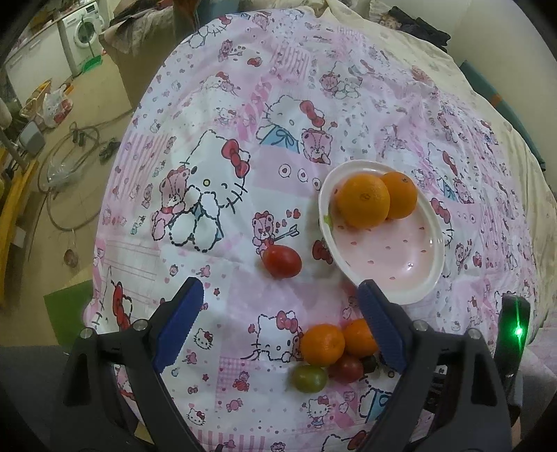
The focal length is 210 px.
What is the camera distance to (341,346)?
16.9 cm

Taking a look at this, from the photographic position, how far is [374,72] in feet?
1.389

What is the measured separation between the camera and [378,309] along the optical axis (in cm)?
8.5

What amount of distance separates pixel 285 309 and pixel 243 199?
0.119 m

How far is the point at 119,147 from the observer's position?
0.223 metres

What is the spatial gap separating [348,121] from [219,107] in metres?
0.199

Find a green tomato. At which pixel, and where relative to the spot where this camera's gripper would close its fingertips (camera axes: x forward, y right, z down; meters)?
(308,378), offset (0.024, 0.026, 0.104)

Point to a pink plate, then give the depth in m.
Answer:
(400, 257), 0.247 m

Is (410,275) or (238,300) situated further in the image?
(410,275)

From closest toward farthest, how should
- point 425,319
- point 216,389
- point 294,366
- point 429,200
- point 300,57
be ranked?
point 216,389 → point 294,366 → point 425,319 → point 429,200 → point 300,57

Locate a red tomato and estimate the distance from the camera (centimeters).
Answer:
(281, 260), 19.4 centimeters

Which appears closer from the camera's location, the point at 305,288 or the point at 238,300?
the point at 238,300

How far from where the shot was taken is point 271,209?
0.230m

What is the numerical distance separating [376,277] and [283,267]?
0.383 ft

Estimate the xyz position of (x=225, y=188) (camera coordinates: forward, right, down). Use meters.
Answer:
(0.214, -0.055, -0.036)

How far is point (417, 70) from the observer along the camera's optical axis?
50.5 centimetres

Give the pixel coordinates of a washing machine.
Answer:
(81,35)

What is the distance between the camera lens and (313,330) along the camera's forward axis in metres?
0.180

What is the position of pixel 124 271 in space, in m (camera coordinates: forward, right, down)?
(0.171, -0.156, 0.048)

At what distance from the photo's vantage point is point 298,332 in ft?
0.617

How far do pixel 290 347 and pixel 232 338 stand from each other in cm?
5.6
